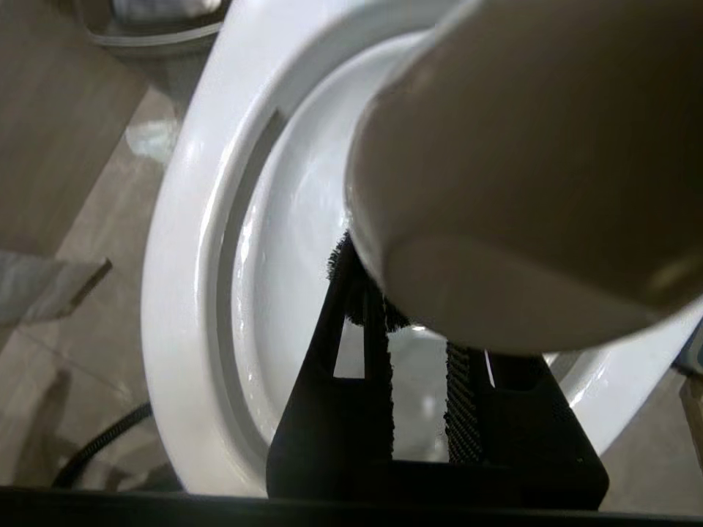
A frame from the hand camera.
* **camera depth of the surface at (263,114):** 34 cm
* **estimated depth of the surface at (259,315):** 39 cm
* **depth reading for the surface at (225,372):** 34 cm
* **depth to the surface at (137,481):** 75 cm
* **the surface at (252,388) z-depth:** 37 cm
